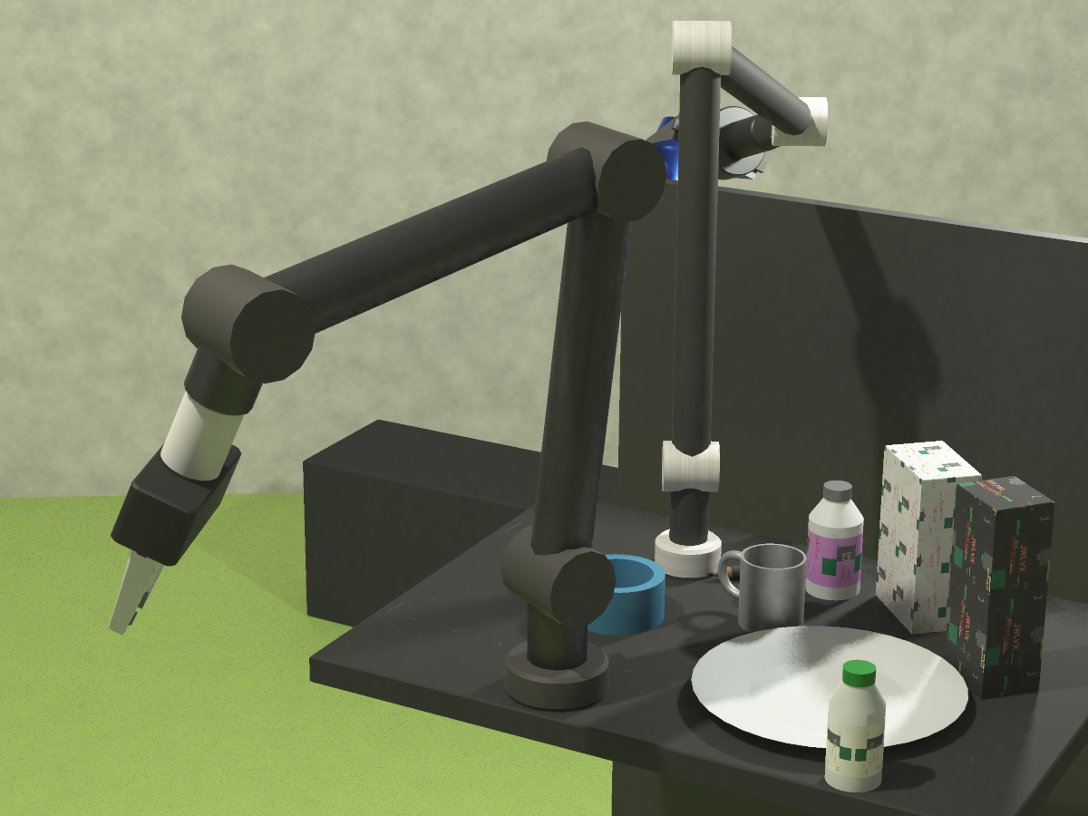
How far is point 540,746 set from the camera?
4127mm

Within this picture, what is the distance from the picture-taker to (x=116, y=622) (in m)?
2.050

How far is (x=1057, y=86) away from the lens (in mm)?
5015

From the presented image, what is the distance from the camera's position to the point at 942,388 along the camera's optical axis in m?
2.815

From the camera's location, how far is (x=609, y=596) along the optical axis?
234.2 centimetres

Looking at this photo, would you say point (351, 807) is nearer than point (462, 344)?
Yes

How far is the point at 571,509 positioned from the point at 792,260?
67.3 centimetres

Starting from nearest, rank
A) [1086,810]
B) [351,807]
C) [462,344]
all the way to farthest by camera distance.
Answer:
[1086,810] → [351,807] → [462,344]

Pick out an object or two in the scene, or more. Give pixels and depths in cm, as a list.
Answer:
- plate (807,670): 242.8 cm
- bottle (834,545): 257.6 cm

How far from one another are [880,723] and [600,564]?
0.314 m

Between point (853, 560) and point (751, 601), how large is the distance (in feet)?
0.478

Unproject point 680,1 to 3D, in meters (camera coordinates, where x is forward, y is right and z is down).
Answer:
(4.903, 0.275, -0.820)

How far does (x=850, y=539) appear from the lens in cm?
257.7

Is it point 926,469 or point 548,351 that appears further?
point 548,351

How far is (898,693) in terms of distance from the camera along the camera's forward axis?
2382 millimetres

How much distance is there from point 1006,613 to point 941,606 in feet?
0.538

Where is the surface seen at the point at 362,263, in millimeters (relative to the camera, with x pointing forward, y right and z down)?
(2017, -151, -120)

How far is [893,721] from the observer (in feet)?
7.631
